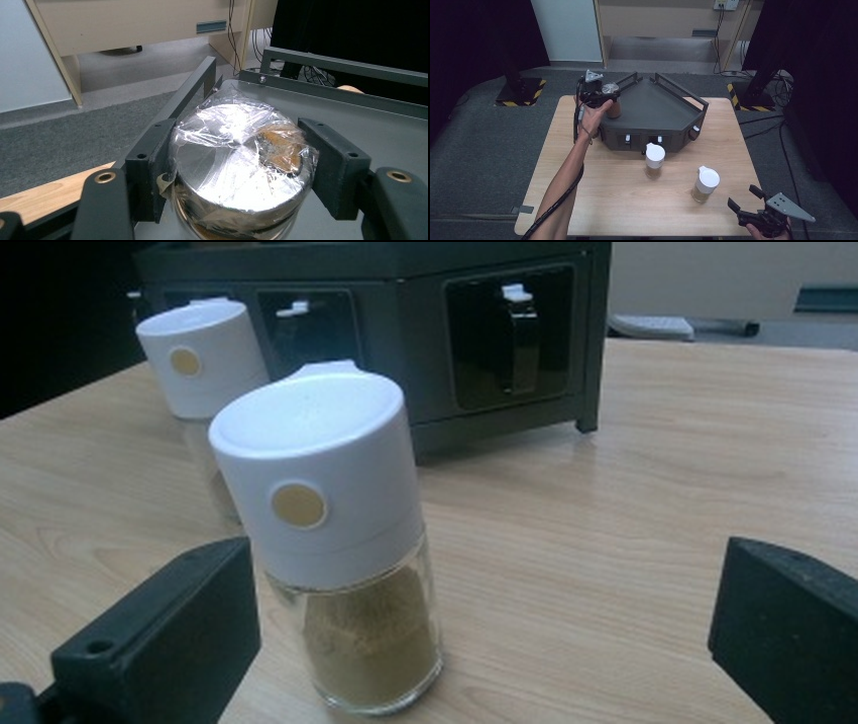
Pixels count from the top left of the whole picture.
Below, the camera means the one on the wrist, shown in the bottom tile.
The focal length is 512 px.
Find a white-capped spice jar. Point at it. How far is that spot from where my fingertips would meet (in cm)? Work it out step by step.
Where the fingertips would meet: at (478, 553), depth ≈ 11.2 cm
White-capped spice jar: at (333, 533), depth ≈ 15.0 cm
Ahead = object depth - fingertip depth = 15.0 - 11.2 = 3.8 cm
Right of the fingertips ≈ -3.9 cm
Down from the fingertips ≈ -0.4 cm
Total distance = √(ahead² + right² + down²) = √(3.8² + (-3.9)² + (-0.4)²) = 5.5 cm
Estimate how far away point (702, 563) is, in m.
0.267
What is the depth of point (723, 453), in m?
0.351
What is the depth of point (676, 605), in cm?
24.5
